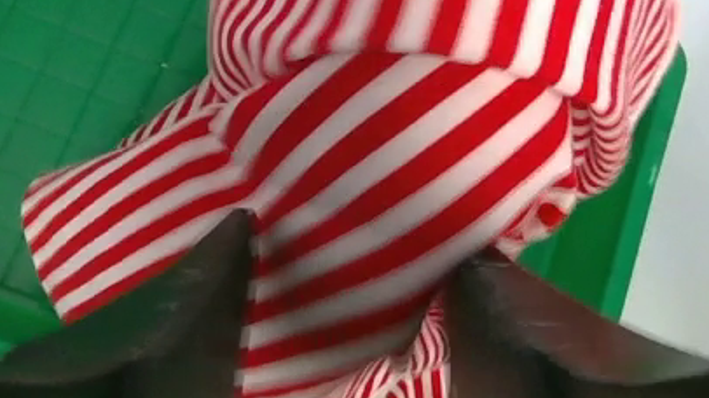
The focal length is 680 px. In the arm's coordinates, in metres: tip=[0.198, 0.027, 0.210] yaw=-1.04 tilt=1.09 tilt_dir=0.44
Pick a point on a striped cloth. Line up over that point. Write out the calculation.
Striped cloth: at (444, 14)
Going straight down, the gripper lands at: (343, 224)
Error right in the picture ~ 0.012 m
Error up in the picture ~ 0.031 m
Picture right, in the arm's axes = (cos(yaw), sin(yaw)) = (cos(-1.04), sin(-1.04)) = (0.506, -0.862)
Picture up, in the arm's axes = (-sin(yaw), cos(yaw)) = (0.862, 0.506)
Move = error right * picture right + error up * picture up = 0.012 * (0.506, -0.862) + 0.031 * (0.862, 0.506) = (0.033, 0.005) m
New position = tip + move = (0.198, 0.027) + (0.033, 0.005) = (0.231, 0.032) m
Distance to move = sqrt(0.033**2 + 0.005**2) = 0.033 m
Lined up before moving (within 0.02 m)? 0.033 >= 0.02, so no
